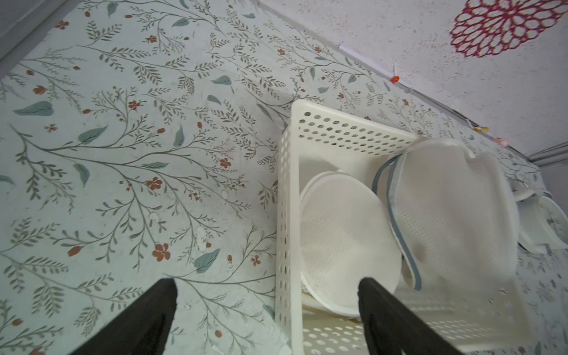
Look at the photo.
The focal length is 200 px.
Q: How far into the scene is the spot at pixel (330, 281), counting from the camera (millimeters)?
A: Around 221 millimeters
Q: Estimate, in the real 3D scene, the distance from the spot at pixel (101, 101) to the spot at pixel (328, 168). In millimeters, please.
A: Around 328 millimeters
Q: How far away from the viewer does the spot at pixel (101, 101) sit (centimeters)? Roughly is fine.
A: Around 25 centimeters
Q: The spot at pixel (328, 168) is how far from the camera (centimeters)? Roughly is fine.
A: Around 33 centimeters
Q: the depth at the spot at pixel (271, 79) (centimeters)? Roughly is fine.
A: Around 35 centimeters
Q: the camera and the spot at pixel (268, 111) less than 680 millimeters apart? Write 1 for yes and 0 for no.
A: 1
